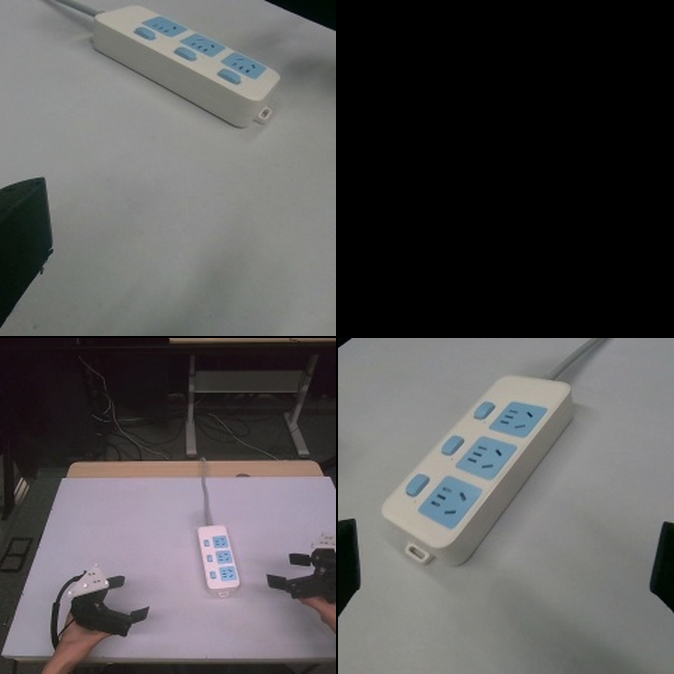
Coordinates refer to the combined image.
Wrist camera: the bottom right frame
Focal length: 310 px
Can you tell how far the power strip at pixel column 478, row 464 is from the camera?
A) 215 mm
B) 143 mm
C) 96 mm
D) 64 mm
A
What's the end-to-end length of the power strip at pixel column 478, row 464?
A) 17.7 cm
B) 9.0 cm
A
